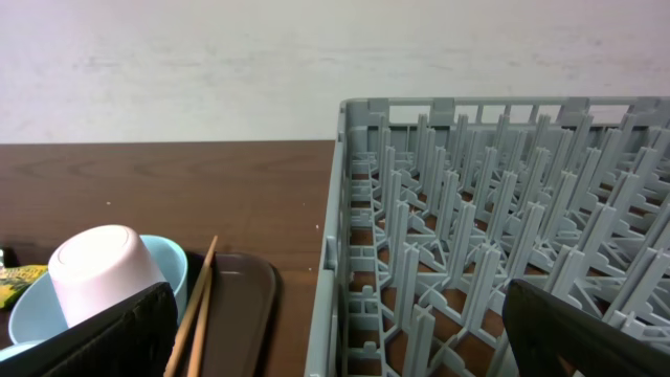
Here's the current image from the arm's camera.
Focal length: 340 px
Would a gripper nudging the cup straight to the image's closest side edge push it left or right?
Left.
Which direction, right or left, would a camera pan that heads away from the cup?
Right.
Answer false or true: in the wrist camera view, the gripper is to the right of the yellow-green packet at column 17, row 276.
True.
